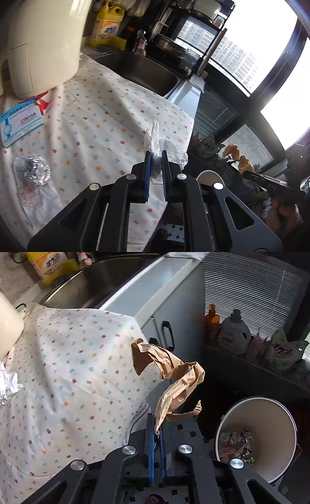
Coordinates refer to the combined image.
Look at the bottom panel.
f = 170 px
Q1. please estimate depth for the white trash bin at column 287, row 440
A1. 33.3 centimeters

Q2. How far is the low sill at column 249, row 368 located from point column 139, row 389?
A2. 71.7 centimeters

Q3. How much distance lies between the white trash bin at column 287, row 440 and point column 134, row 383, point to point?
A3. 44.4 centimeters

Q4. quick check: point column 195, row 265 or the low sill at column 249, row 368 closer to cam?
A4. Point column 195, row 265

